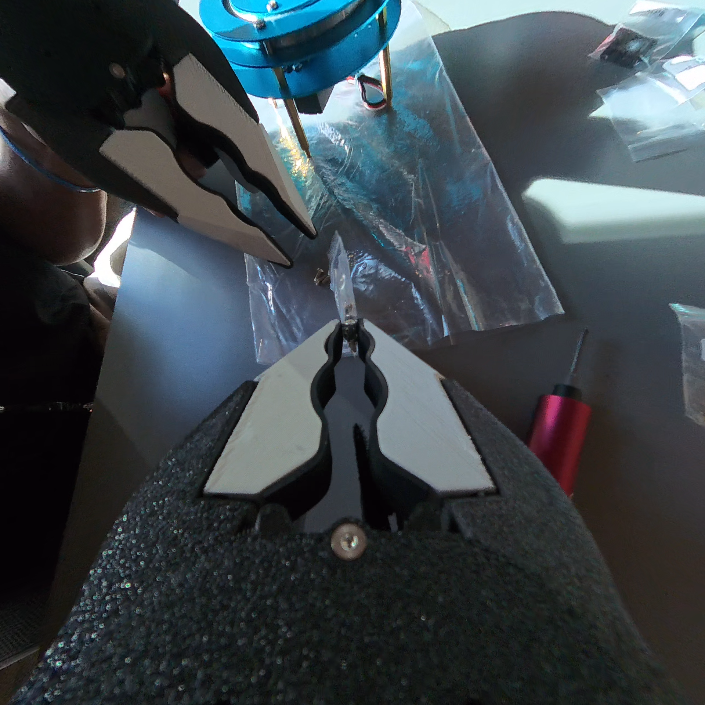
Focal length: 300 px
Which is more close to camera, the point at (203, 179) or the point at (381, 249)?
The point at (381, 249)

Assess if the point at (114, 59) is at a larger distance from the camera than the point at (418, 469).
Yes

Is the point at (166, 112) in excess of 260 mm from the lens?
No

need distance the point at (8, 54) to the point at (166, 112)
Roughly 58 mm

